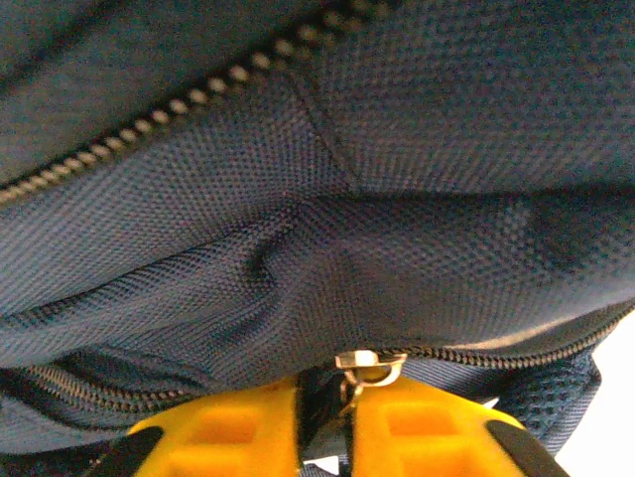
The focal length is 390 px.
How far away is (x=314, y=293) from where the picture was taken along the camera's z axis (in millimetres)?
64

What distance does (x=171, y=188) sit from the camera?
0.189 feet

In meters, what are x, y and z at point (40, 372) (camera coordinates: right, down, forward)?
(-0.056, 0.027, 0.078)

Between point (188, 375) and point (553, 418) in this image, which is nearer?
point (188, 375)

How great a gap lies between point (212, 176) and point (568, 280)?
54 millimetres

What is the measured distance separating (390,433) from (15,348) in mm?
66

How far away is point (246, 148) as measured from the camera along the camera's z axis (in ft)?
0.184

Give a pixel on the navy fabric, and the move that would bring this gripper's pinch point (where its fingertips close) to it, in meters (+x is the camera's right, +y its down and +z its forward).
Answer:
(397, 149), offset (0.010, -0.047, -0.039)

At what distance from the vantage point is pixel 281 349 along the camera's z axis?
2.71 inches

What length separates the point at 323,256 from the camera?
6.0 cm

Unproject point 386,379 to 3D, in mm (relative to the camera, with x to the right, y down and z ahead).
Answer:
(13, 27, 74)

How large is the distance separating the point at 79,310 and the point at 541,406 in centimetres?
11.4

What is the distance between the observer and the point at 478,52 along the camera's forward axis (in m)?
0.050

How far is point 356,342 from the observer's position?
0.073m

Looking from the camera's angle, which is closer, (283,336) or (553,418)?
(283,336)

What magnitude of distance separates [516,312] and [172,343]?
0.061 m

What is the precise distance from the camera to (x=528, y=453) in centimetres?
5.5

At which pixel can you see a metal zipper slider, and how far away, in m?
(369,363), 0.073 m

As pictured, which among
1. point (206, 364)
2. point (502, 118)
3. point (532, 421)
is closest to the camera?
point (502, 118)
